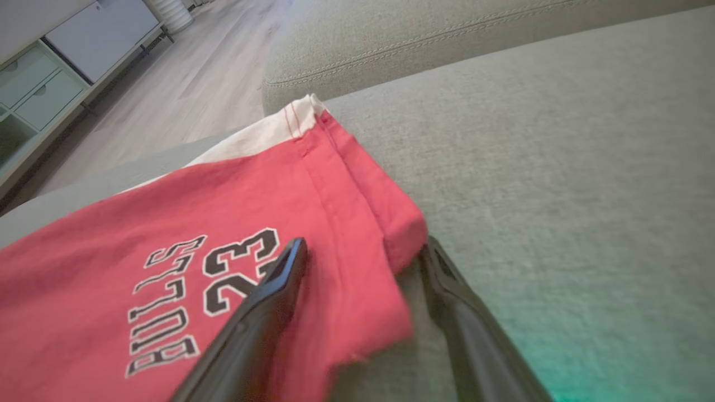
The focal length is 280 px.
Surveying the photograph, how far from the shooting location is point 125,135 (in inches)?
54.97

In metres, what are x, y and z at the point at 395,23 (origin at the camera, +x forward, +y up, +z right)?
(0.302, 0.222, 0.042)

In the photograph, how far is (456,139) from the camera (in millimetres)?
129

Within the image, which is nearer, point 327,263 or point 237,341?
point 237,341

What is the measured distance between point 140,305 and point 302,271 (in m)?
0.069

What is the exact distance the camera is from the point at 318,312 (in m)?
0.088

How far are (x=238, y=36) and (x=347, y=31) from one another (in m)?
1.830

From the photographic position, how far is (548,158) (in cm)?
10.6

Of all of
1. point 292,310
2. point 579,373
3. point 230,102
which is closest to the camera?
point 579,373

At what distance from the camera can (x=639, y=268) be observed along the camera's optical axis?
0.075 meters

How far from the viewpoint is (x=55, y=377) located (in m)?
0.095

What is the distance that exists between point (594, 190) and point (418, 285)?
0.070m

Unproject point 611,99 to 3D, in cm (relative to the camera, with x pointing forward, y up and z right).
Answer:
(11.7, 5.5, 11.2)

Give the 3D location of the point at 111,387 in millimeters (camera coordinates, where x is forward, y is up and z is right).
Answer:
(87, -55, -82)

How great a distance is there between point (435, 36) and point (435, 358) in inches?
12.67

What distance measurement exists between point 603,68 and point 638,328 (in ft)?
0.439

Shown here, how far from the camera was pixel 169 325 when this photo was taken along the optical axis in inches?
3.85

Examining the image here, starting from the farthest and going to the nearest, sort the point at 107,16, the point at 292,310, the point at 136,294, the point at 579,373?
the point at 107,16, the point at 136,294, the point at 292,310, the point at 579,373

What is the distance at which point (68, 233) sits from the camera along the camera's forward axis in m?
0.130

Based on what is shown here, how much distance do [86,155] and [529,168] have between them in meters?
2.067

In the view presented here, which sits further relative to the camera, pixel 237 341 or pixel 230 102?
pixel 230 102

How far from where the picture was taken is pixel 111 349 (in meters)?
0.097
